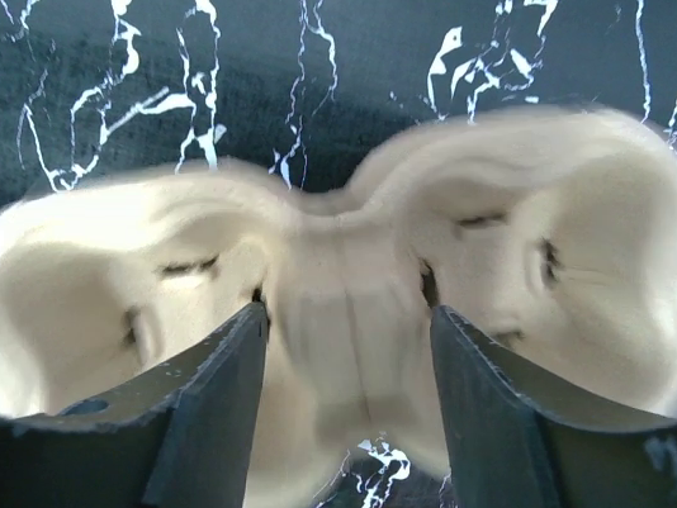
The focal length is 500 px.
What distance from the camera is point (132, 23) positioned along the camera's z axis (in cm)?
20.5

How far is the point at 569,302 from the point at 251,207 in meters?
0.12

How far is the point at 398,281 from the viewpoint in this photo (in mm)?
138

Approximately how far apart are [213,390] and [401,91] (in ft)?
0.54

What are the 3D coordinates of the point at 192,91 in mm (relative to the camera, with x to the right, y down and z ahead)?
(-62, -69, 212)

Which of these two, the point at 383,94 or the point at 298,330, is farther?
the point at 383,94

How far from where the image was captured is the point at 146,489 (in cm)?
6.5

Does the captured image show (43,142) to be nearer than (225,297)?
No

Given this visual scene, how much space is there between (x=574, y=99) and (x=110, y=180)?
21.0cm

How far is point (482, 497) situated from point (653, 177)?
0.346 ft

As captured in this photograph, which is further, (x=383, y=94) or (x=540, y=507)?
(x=383, y=94)

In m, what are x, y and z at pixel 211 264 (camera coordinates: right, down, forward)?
(-0.043, 0.003, 0.171)

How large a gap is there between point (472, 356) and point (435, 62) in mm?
157

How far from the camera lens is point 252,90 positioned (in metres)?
0.21

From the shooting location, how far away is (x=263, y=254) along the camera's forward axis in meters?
0.17

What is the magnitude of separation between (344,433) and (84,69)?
179 mm

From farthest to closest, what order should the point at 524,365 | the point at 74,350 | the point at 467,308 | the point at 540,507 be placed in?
1. the point at 467,308
2. the point at 74,350
3. the point at 524,365
4. the point at 540,507

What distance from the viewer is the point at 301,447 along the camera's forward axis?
0.15 meters

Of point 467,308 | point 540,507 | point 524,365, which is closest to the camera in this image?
point 540,507

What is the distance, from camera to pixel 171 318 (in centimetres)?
17.5

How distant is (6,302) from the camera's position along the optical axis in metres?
0.14

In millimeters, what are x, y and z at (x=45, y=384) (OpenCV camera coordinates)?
(-86, 38, 147)

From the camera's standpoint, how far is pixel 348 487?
250 millimetres
